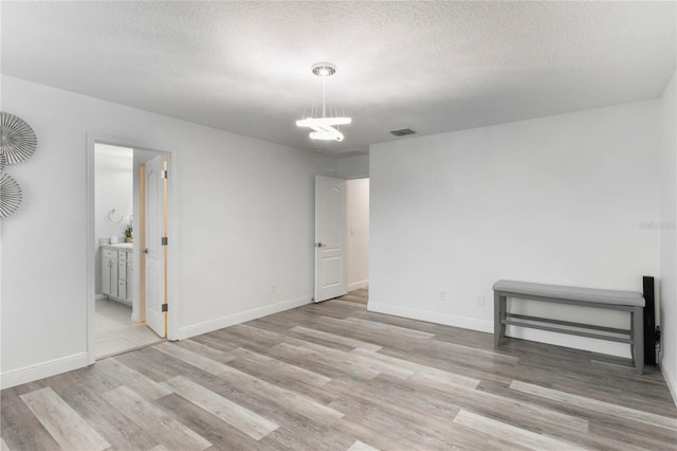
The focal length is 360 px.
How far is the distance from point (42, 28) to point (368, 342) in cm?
381

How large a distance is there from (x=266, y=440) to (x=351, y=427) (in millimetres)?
563

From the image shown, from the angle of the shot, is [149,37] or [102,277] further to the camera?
[102,277]

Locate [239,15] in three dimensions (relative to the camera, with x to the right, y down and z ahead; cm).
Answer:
(-57, -121, 206)

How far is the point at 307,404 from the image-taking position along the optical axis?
2670 mm

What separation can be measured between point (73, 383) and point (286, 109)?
313 centimetres

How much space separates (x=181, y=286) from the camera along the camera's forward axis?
4.16m

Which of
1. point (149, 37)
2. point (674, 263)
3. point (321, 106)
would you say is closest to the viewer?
point (149, 37)

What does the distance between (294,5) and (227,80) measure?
1.26m

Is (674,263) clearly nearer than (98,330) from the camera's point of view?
Yes

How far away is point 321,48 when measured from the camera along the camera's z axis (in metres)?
2.43

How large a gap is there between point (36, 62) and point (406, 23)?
2.71 m

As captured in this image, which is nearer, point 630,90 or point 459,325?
point 630,90

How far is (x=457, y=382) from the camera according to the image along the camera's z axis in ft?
9.94

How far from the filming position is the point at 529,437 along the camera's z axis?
2.26 meters

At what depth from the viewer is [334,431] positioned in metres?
2.34

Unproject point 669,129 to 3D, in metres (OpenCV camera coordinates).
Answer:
(2.79, -0.81, 3.02)

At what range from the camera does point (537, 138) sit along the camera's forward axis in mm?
4070

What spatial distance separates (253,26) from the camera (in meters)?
2.18

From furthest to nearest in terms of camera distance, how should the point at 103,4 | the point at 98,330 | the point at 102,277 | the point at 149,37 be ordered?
the point at 102,277 > the point at 98,330 > the point at 149,37 > the point at 103,4

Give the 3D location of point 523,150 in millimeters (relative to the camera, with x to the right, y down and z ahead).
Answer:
(2153, -870, 4168)

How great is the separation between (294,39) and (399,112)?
183 centimetres

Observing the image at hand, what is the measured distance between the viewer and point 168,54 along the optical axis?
8.31 ft
